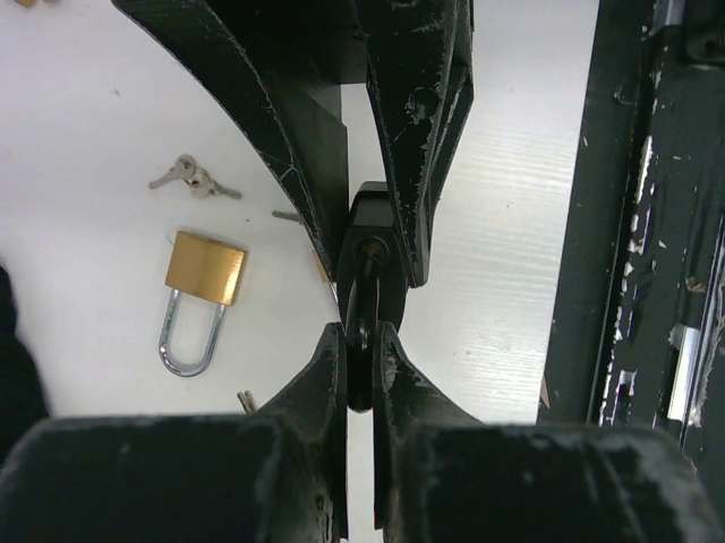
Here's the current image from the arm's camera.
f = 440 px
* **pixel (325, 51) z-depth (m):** 0.136
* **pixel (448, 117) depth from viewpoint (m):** 0.144
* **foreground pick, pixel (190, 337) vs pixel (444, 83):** pixel (444, 83)
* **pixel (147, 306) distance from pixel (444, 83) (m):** 0.335
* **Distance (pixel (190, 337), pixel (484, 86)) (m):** 0.301
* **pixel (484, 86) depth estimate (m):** 0.322
